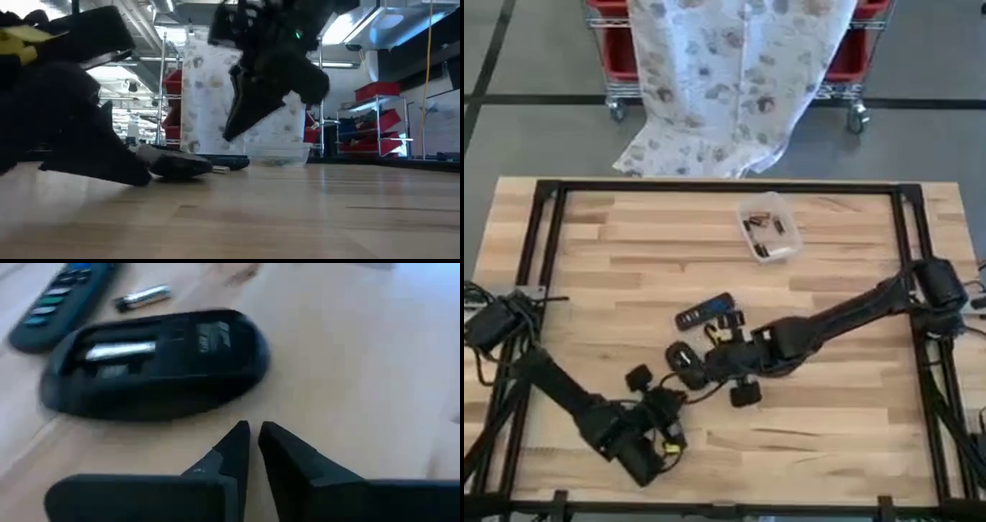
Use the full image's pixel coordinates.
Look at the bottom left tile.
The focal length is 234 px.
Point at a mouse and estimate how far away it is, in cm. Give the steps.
Position in the image: (155, 360)
Edges: (40, 381), (268, 354)
Size in pixels = √((268 − 40)² + (381 − 354)²) = 230 px
Actual size ≈ 11.3 cm
Depth = focal length × actual size / size in pixels = 234 × 11.3 / 230 = 11.5 cm
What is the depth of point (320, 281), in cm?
16.1
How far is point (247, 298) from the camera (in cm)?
16.1
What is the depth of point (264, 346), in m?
0.115
